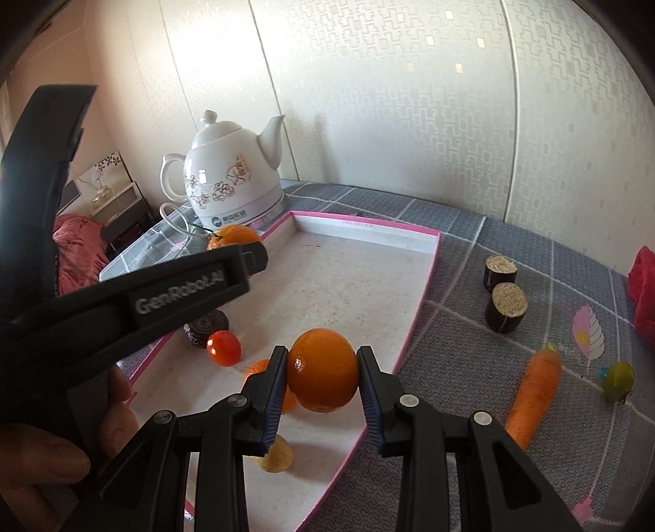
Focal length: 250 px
Distance (the small red tomato at pixel (223, 348), the smooth round orange at pixel (321, 370)) ... 116 millimeters
Distance (the pale yellowish fruit at pixel (276, 454), the dark wrinkled round fruit at pixel (206, 325)) ... 129 millimeters
Distance (pixel (337, 89), pixel (336, 99)) ... 16 millimeters
